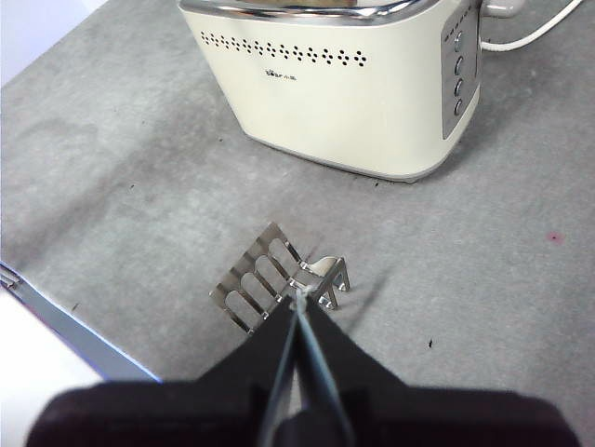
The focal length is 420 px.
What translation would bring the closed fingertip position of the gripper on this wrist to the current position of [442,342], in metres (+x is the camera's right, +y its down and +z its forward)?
(0.102, 0.064, 0.180)

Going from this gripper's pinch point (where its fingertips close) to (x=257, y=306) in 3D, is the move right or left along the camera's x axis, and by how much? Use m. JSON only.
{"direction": "left", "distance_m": 0.041}

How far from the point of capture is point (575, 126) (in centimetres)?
39.0

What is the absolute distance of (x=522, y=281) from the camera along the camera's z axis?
12.71 inches

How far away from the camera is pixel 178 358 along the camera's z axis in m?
0.37

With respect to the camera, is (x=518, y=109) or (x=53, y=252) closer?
(x=518, y=109)

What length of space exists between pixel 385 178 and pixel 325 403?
13.19 inches

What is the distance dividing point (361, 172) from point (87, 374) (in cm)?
31.6

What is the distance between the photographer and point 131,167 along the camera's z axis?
53.4 cm

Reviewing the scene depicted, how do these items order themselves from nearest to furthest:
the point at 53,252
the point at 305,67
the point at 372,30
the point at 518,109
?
the point at 372,30 < the point at 305,67 < the point at 518,109 < the point at 53,252

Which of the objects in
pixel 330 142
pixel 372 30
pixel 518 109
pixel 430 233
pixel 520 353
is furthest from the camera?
pixel 518 109

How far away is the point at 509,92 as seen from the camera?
436 millimetres

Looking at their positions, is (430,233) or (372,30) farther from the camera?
(430,233)

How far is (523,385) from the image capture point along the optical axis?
0.931 ft

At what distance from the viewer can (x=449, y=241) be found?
358 mm

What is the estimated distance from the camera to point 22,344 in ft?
1.38

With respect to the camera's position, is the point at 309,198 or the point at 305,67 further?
the point at 309,198

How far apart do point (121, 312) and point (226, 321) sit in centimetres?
11.5

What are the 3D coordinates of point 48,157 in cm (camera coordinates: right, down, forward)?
(-36.3, -9.1, 59.8)

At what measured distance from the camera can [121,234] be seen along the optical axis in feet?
1.55

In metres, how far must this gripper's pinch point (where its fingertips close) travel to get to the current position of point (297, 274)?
0.25

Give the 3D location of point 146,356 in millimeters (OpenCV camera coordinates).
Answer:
(-141, 119, 376)

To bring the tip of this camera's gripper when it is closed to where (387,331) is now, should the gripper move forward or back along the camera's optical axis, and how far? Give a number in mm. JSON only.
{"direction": "forward", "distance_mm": 195}

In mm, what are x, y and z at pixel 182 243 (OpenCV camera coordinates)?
(-128, 22, 439)

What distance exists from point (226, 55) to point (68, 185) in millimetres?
310

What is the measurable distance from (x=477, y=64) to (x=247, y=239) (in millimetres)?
263

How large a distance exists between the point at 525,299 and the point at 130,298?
1.158 feet
